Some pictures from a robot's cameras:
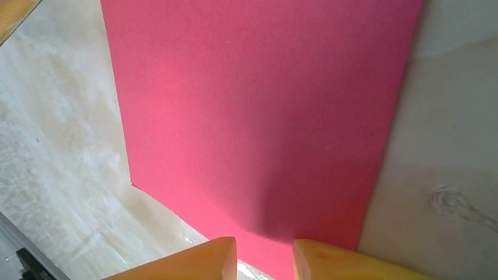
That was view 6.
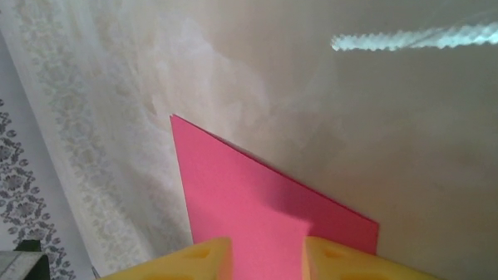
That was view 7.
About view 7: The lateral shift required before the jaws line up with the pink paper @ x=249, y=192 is 0.6 centimetres left.
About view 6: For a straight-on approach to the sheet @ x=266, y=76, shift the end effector 0.1 centimetres left and 5.1 centimetres up.
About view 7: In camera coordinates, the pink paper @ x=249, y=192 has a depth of 11.0 centimetres.
